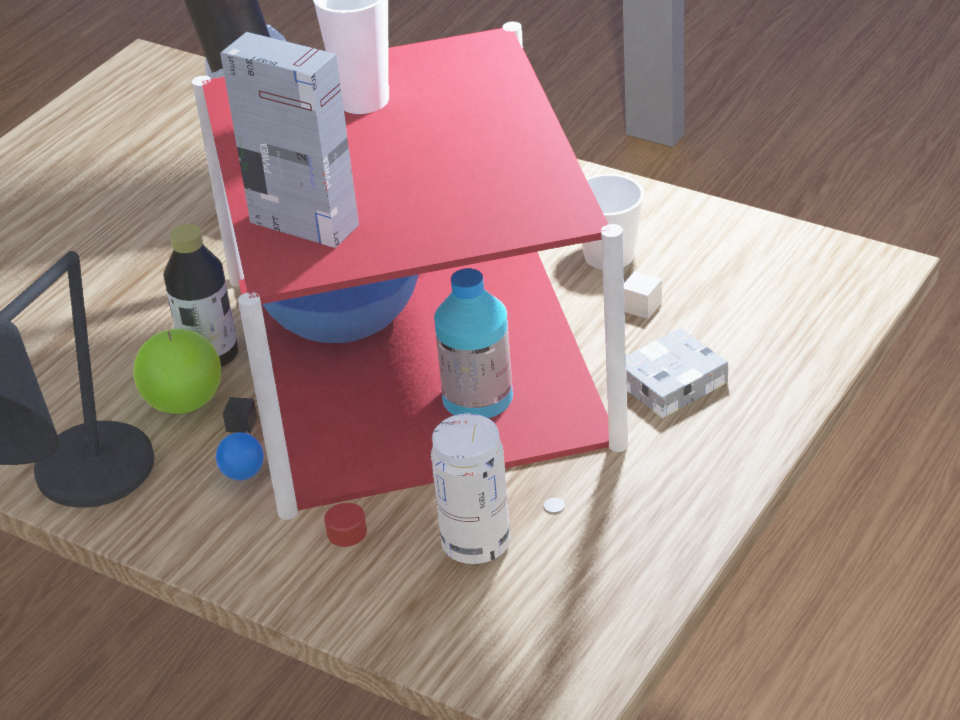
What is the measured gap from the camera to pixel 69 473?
70.19 inches

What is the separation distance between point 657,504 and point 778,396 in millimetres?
187

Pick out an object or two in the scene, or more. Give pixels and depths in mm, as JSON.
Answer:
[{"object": "box", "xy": [291, 138], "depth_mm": 1587}, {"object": "coin", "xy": [554, 505], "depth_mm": 1728}]

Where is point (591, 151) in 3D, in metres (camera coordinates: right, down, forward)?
(0.210, -0.394, 3.625)

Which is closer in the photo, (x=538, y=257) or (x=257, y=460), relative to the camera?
(x=257, y=460)

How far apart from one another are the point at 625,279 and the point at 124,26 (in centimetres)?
241.5

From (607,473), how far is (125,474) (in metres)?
0.445

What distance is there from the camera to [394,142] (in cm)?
176.3

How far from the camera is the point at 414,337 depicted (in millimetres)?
1921

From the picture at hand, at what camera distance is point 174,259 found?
72.90 inches

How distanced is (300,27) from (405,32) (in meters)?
0.230

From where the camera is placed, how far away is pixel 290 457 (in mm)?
1794

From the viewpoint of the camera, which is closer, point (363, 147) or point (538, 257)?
point (363, 147)

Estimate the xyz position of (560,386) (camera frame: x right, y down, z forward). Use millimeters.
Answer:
(77, 25, 1847)

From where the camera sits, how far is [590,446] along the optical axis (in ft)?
5.840

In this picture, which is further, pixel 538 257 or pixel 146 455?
pixel 538 257

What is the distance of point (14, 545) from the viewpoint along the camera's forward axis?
2899 millimetres

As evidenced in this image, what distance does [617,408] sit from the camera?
1747 millimetres
